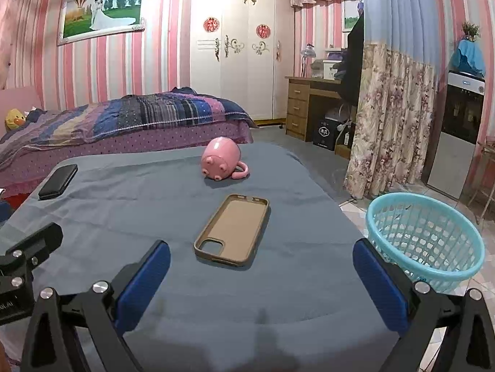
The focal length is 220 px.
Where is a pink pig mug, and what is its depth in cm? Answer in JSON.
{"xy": [222, 155], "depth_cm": 44.1}
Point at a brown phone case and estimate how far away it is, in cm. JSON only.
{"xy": [234, 227], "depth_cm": 32.1}
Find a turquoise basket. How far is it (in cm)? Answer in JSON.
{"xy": [419, 233], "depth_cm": 40.3}
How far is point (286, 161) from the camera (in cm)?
55.4
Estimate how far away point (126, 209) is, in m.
0.344
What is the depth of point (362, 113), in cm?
109.9
